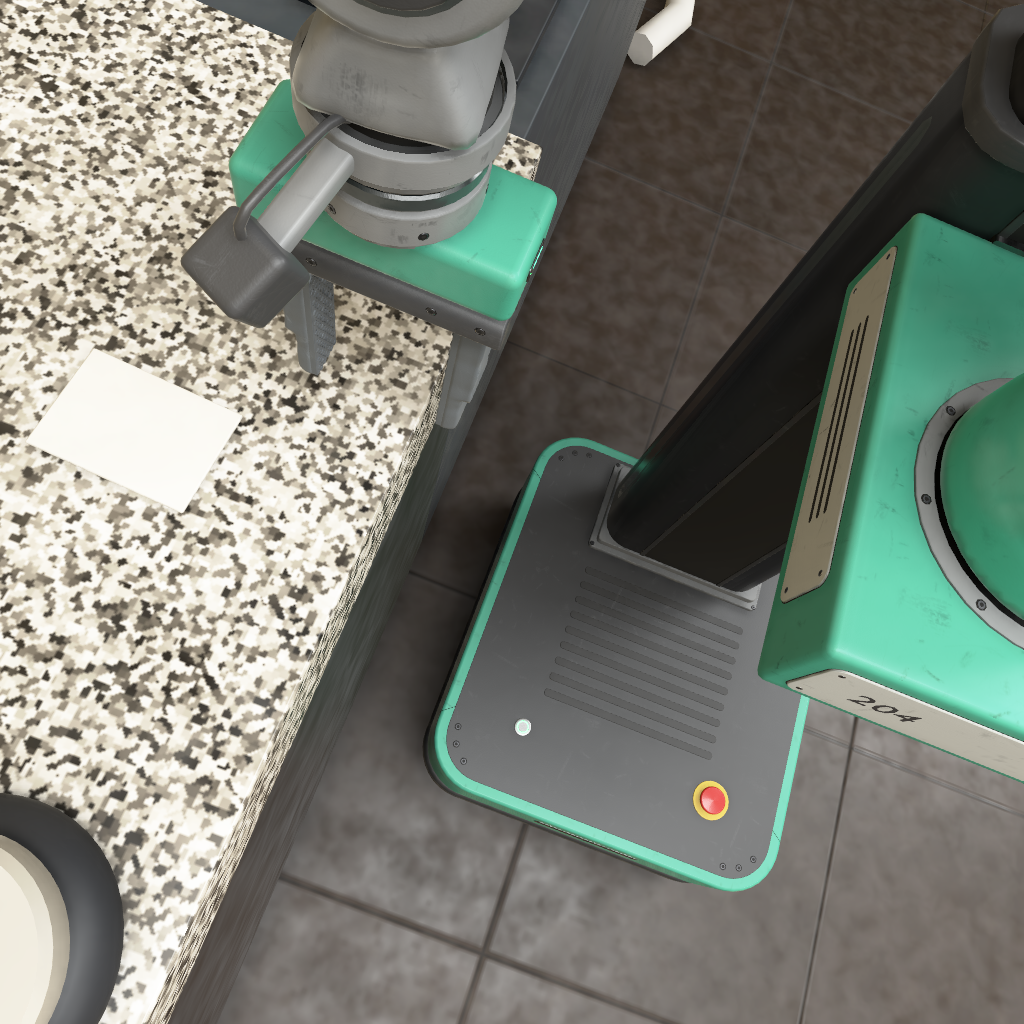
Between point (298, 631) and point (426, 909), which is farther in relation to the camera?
point (426, 909)

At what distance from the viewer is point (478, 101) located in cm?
23.5

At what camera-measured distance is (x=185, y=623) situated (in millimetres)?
414

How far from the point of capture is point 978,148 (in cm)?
45.9

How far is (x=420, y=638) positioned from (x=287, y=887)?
1.307 feet

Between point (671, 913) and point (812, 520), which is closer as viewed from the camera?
point (812, 520)

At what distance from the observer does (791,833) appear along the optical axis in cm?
130.4

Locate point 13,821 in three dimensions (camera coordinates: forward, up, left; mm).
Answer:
(357, -135, 217)

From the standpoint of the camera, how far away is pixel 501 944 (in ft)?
3.87

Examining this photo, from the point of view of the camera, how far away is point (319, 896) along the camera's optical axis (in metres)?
1.16

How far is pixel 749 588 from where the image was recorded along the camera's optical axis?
111.5 cm

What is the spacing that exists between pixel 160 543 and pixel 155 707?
84 mm

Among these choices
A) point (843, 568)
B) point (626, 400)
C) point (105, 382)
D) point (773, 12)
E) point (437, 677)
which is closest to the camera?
point (843, 568)

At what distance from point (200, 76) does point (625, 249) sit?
3.968ft

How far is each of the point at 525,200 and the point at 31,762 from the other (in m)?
0.34

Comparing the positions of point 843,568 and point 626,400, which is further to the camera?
point 626,400

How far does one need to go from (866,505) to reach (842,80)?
1889 mm

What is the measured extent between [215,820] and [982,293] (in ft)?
1.66

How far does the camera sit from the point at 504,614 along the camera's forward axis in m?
1.08

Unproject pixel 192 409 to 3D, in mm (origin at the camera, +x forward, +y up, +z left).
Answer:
(450, 56, 175)

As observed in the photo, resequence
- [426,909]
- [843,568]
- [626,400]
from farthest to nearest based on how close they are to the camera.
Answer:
[626,400], [426,909], [843,568]

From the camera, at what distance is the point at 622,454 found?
119.1 centimetres

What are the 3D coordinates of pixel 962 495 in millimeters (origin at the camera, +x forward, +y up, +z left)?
(404, 8, -222)
